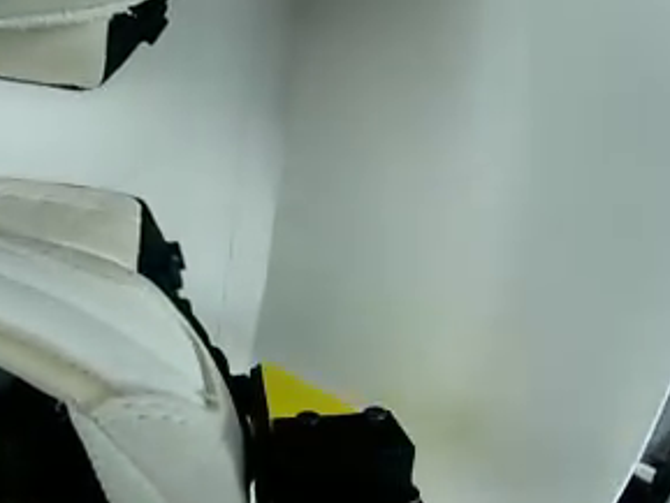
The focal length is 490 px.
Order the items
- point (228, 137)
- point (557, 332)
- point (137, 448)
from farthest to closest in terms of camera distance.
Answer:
point (228, 137), point (557, 332), point (137, 448)

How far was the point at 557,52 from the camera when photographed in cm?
8.4

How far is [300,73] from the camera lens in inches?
6.41

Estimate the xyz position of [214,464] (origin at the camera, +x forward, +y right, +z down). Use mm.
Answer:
(71, -17, 35)

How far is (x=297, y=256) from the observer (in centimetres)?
16.4

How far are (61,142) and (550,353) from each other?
142 millimetres

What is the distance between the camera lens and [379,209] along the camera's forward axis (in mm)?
132

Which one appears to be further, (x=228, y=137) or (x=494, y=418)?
(x=228, y=137)

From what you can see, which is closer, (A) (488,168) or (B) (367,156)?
(A) (488,168)

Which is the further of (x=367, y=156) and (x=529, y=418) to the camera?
(x=367, y=156)

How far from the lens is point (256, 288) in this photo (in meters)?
0.179

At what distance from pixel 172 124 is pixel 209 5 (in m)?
0.042

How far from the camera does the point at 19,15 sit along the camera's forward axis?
67 mm

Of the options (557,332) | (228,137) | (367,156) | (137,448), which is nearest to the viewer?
(137,448)

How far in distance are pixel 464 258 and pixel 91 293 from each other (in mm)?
77

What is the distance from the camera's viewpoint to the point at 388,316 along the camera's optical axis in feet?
0.421

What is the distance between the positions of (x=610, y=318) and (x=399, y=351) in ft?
0.191

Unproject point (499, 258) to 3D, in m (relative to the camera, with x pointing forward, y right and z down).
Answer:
(0.100, 0.035, 0.002)

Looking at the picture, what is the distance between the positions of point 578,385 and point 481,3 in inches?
3.28

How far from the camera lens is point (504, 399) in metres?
0.097

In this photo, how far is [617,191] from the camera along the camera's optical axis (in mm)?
77

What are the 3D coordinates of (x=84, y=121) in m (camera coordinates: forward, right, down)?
(0.131, -0.076, -0.039)

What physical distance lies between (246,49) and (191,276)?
0.081m
